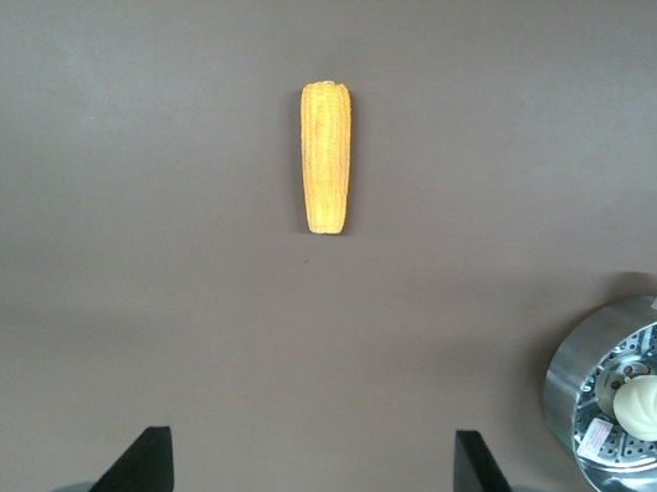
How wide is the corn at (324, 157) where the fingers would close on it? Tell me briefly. Around 49mm, I'd say.
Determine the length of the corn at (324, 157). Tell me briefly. close to 153mm
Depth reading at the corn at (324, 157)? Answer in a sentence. The depth is 483mm.
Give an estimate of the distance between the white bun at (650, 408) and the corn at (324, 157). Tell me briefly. Around 468mm.
